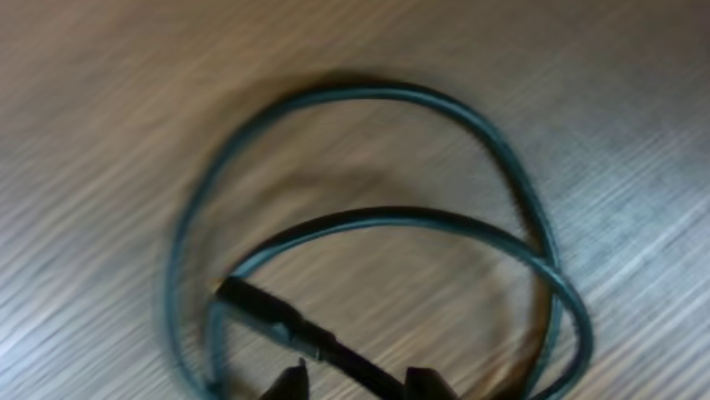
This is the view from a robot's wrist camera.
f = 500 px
The camera sees the surface at [536, 387] at a depth of 18.6 centimetres.
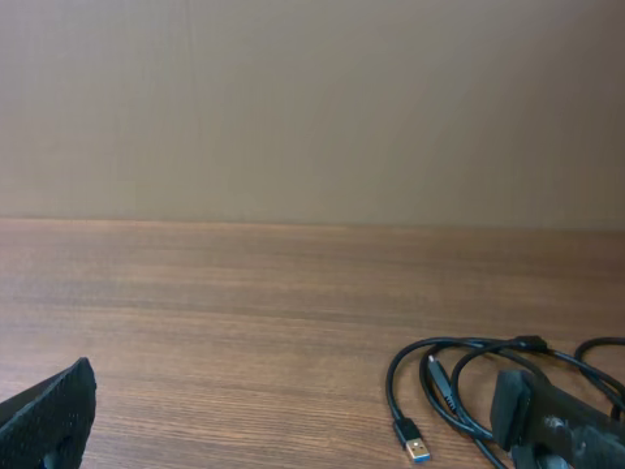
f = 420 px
The camera sees the blue-tipped plug at [410, 444] at a depth of 29.2 centimetres.
